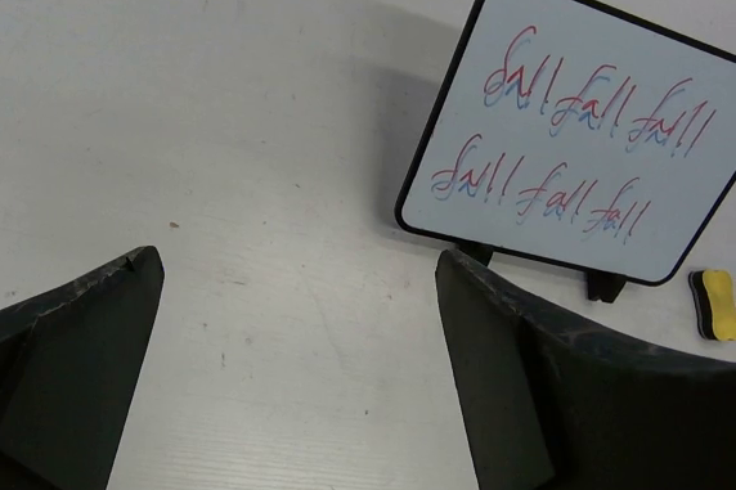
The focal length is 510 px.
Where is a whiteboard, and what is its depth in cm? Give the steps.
Location: (577, 148)
Endpoints: (539, 257), (633, 17)
Apparent size = sqrt((633 - 539)^2 + (257 - 17)^2) = 258 px
Physical size ≈ 20.6 cm
Distance = focal length * physical size / apparent size = 510 * 20.6 / 258 = 40.7 cm
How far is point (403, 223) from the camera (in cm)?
41.7
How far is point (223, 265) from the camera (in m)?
0.394
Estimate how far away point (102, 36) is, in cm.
41.0
